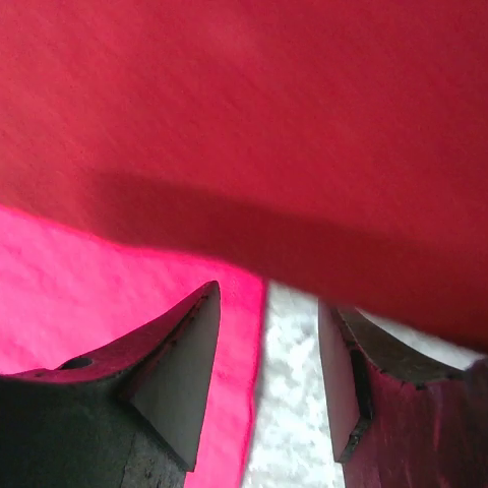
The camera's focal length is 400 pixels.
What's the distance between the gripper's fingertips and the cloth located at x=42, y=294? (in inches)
Roughly 5.9 inches.
